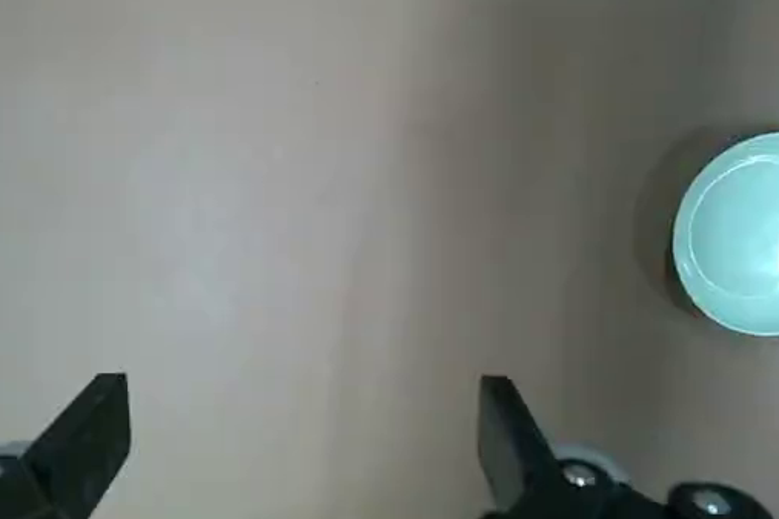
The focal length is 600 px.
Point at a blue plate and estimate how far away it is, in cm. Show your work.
Position in the image: (752, 224)
Endpoints: (750, 138), (750, 333)
Apparent size = 333 - 138 = 195 px
Real size ~ 19.0 cm
Distance from the camera = focal length * real size / apparent size = 600 * 19.0 / 195 = 58.5 cm
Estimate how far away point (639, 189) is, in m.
0.586
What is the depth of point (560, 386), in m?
0.615
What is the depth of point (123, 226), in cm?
58.9
